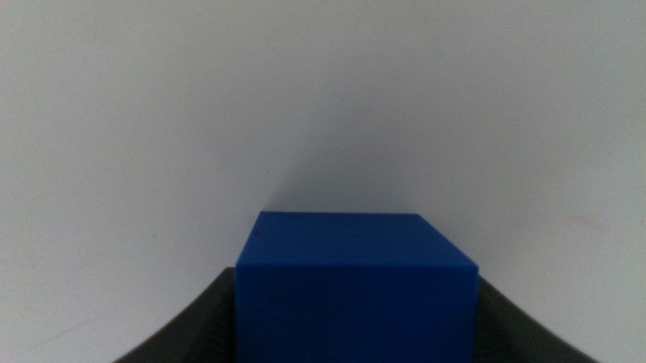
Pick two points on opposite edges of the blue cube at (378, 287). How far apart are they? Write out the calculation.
Real size ≈ 5.3 cm
Edge pixels: (235, 287), (476, 287)
Size in pixels = 476 - 235 = 241 px
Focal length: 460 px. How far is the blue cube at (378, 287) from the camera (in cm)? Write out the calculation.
Depth = focal length * real size / size in pixels = 460 * 5.3 / 241 = 10.1 cm
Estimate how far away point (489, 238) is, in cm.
15.6
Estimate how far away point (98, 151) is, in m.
0.151
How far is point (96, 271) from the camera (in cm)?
15.5
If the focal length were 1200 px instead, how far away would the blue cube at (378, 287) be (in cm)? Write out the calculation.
Depth = focal length * real size / size in pixels = 1200 * 5.3 / 241 = 26.4 cm
